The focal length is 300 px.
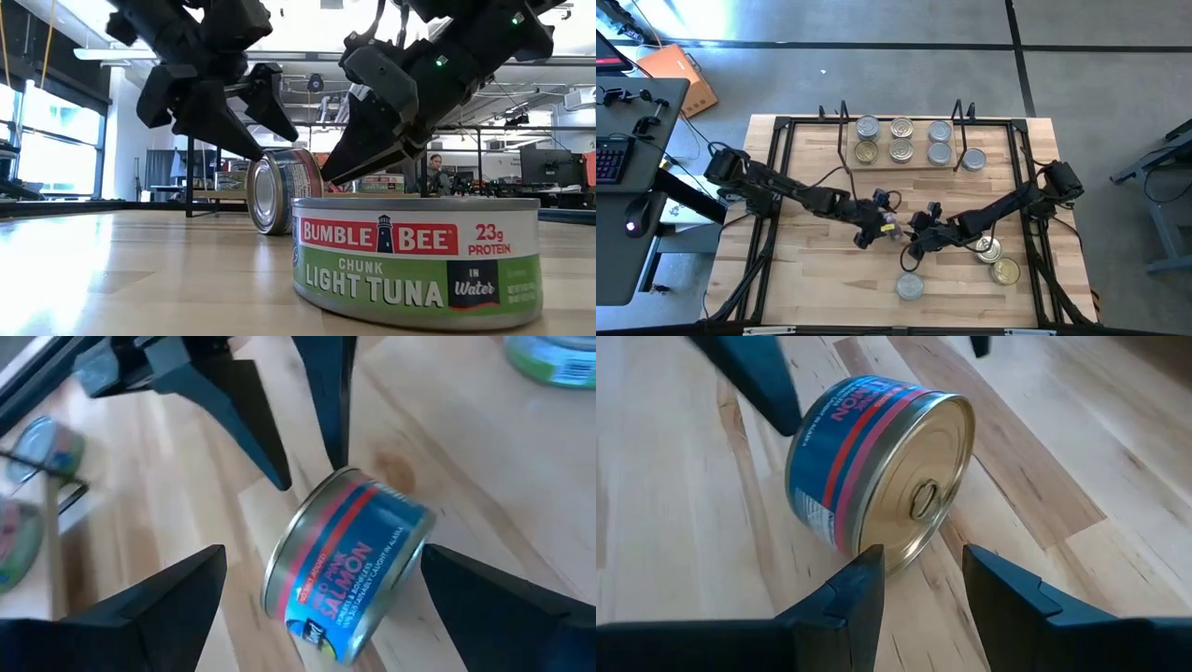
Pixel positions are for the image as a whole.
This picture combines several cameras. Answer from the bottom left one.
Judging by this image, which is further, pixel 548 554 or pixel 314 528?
pixel 548 554

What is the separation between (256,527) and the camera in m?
0.224

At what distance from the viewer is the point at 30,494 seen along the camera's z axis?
28.2cm

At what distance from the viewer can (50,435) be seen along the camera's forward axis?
0.330 m

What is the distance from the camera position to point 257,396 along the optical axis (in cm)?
16.0

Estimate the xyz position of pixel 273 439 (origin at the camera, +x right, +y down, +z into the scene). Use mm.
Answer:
(-14, -36, 160)

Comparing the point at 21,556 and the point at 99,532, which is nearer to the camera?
the point at 21,556

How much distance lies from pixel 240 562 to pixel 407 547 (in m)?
0.143

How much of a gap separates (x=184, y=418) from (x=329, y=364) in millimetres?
219

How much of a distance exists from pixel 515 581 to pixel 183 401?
313 mm

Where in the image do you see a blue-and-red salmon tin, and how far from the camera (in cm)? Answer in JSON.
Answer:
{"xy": [352, 560], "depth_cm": 10.7}

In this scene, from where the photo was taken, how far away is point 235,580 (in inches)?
8.58

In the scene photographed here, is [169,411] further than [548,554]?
Yes

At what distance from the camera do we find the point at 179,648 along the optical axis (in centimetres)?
7.4

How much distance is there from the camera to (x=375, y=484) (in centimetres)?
12.6

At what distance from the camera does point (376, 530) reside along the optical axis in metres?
0.109

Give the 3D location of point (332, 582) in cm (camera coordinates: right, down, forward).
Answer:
(1.1, 2.7, 10.8)
